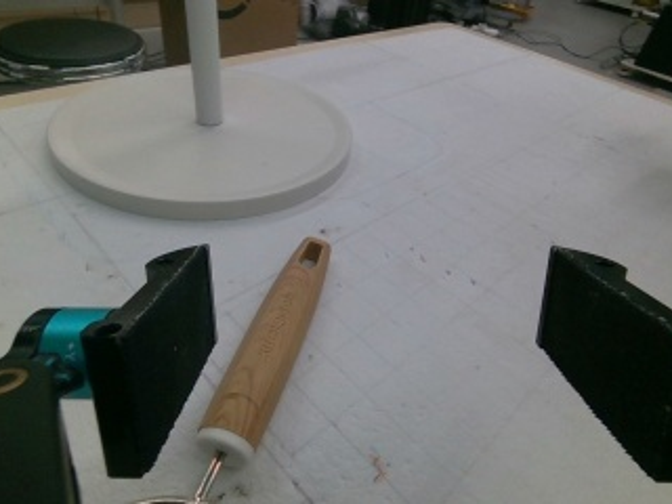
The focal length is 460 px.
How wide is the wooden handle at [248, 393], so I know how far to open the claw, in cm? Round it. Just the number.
2
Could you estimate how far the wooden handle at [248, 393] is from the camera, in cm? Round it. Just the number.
16
